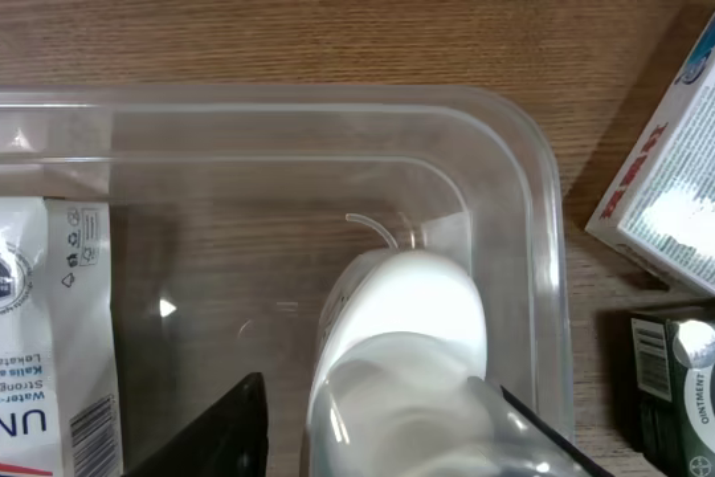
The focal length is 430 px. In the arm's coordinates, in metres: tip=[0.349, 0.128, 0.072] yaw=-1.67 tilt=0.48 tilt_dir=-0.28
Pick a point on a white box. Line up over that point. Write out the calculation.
White box: at (40, 416)
Where the gripper would land: (360, 329)
Error right in the image: about -0.097 m
Error up in the image: about -0.018 m
Image right, in the arm's axes = (cos(yaw), sin(yaw)) = (cos(-1.67), sin(-1.67)) = (-0.099, -0.995)
Image up, in the arm's axes = (-sin(yaw), cos(yaw)) = (0.995, -0.099)
Move = error right * image right + error up * image up = -0.097 * (-0.099, -0.995) + (-0.018) * (0.995, -0.099) = (-0.008, 0.098) m
Goal = tip + move = (0.349, 0.128) + (-0.008, 0.098) = (0.341, 0.226) m
Length of the move = sqrt((-0.008)^2 + 0.098^2) = 0.098 m
Lined up before moving (within 0.02 m)? 0.098 >= 0.02, so no
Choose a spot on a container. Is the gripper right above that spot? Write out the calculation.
Container: at (231, 170)
Where the gripper would land: (360, 329)
Error right in the image: about -0.054 m
Error up in the image: about 0.065 m
Image right, in the arm's axes = (cos(yaw), sin(yaw)) = (cos(-1.67), sin(-1.67)) = (-0.099, -0.995)
Image up, in the arm's axes = (-sin(yaw), cos(yaw)) = (0.995, -0.099)
Move = error right * image right + error up * image up = -0.054 * (-0.099, -0.995) + 0.065 * (0.995, -0.099) = (0.070, 0.047) m
Goal = tip + move = (0.349, 0.128) + (0.070, 0.047) = (0.419, 0.175) m
Length of the move = sqrt(0.070^2 + 0.047^2) = 0.084 m
Lined up (within 0.02 m)? 0.084 >= 0.02, so no
